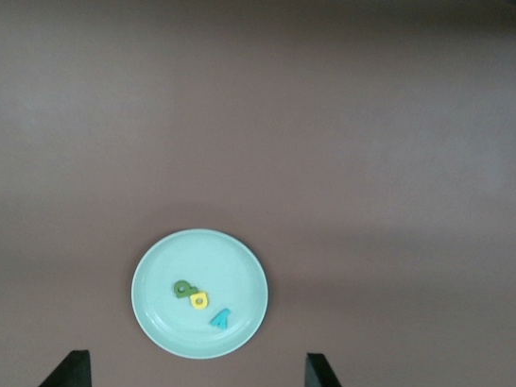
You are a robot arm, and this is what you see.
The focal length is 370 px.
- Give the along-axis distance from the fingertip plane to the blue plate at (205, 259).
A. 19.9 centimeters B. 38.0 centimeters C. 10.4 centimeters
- B
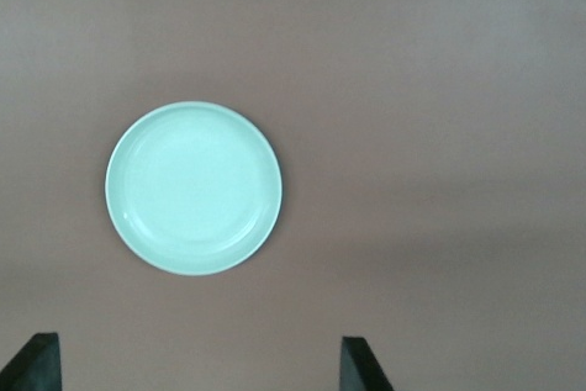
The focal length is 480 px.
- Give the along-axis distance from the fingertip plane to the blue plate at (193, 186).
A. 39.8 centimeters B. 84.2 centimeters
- A
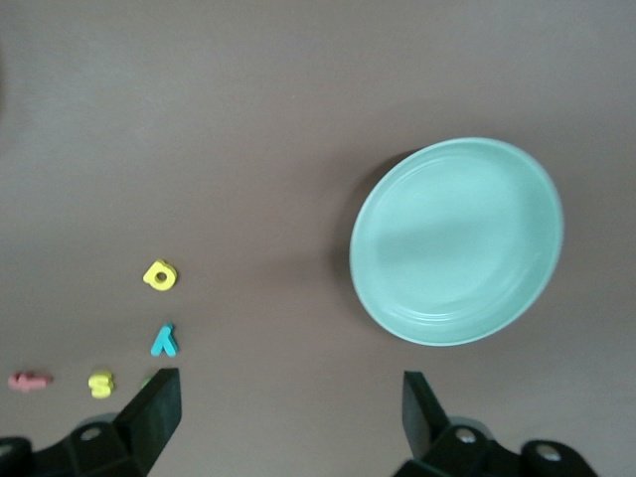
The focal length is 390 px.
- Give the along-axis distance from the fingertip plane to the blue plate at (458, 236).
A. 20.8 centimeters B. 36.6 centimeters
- A
